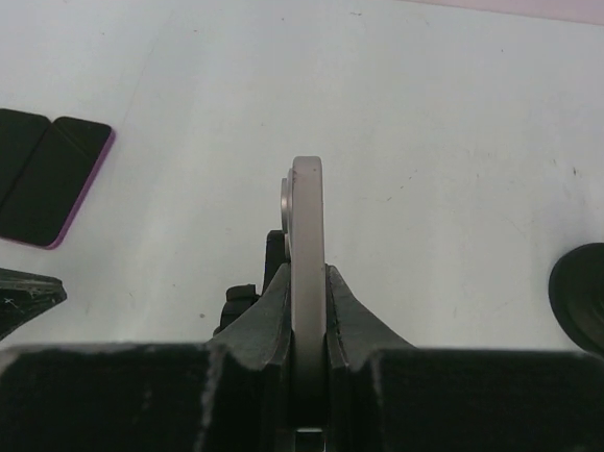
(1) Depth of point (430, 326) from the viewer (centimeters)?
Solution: approximately 36.0 cm
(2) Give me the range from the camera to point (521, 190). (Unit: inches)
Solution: approximately 16.4 in
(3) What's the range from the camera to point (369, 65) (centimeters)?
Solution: approximately 48.9 cm
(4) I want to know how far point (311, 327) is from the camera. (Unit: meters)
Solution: approximately 0.093 m
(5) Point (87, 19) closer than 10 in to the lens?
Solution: no
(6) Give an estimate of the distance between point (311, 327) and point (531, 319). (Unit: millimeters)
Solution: approximately 343 mm
